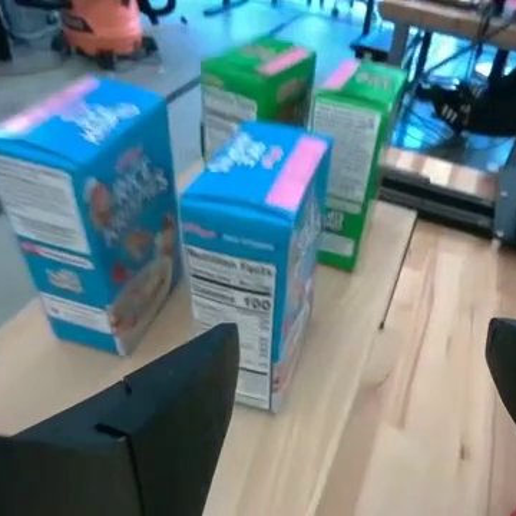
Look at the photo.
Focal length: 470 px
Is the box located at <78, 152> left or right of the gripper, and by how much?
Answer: 103 mm to the left
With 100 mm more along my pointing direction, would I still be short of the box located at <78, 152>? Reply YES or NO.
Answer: NO
